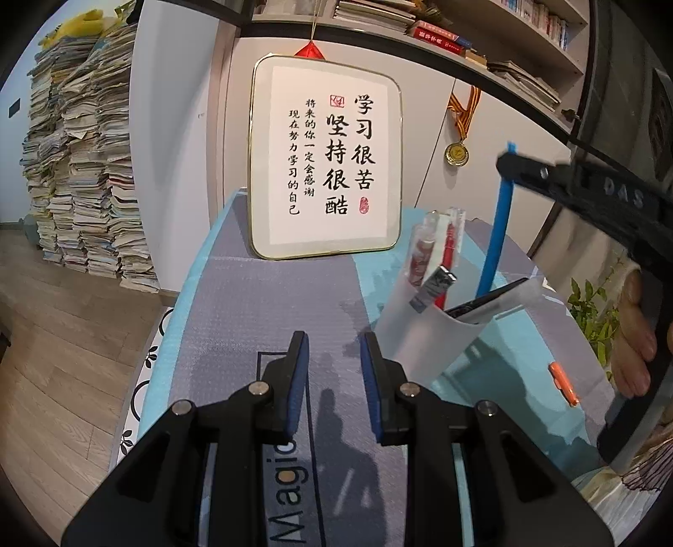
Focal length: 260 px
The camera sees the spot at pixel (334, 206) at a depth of 28.9 centimeters.
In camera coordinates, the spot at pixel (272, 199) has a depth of 25.8 centimeters.
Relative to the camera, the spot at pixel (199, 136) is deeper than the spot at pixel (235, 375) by 27.9 centimeters.
